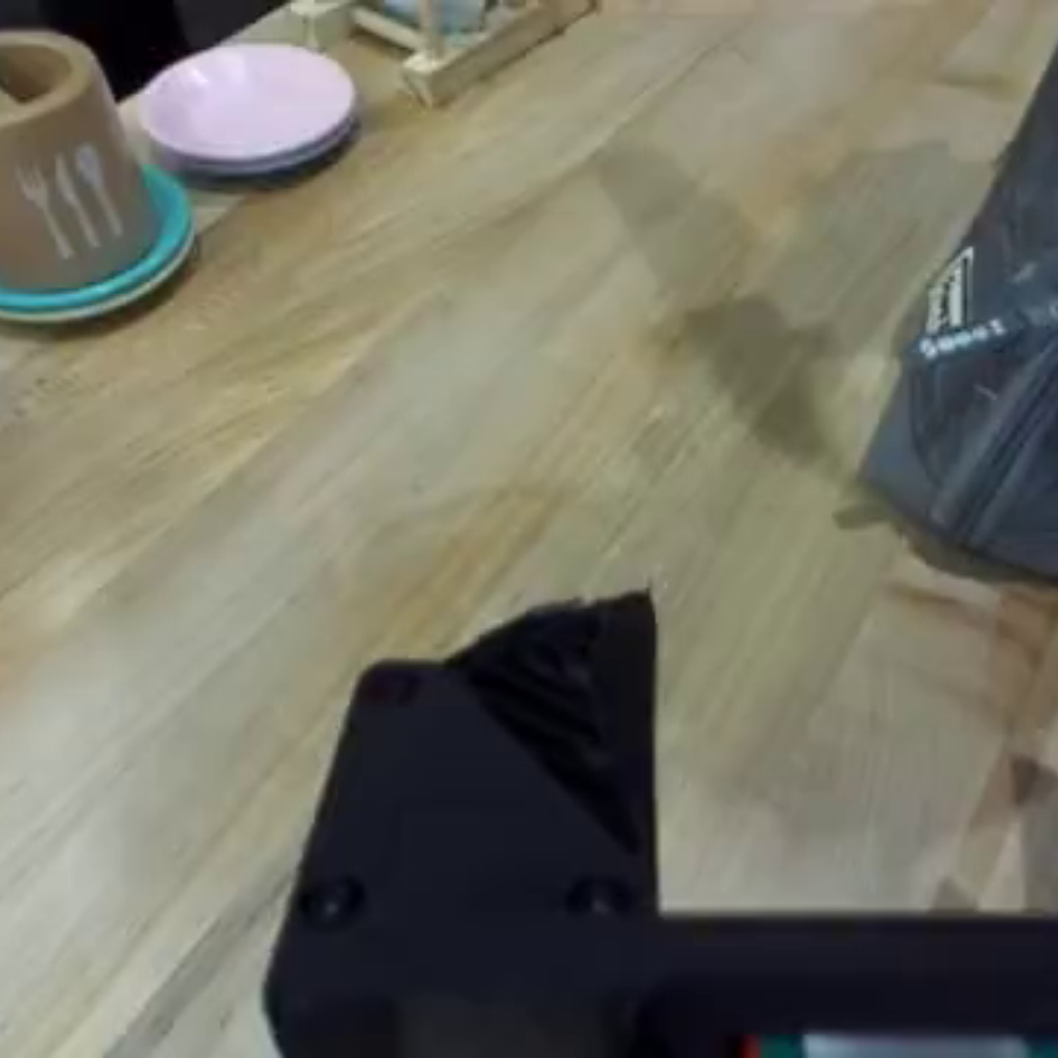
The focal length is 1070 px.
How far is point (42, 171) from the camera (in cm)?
31.4
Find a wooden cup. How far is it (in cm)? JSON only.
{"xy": [30, 171], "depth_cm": 31.2}
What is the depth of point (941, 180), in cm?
41.5
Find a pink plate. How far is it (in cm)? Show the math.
Pixel: (251, 101)
Edges: (142, 104), (354, 104)
Size in the image = 354 - 142 = 212 px
Physical size ~ 7.9 cm
Distance = focal length * physical size / size in the image = 1070 * 7.9 / 212 = 39.9 cm
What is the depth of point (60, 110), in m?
0.309
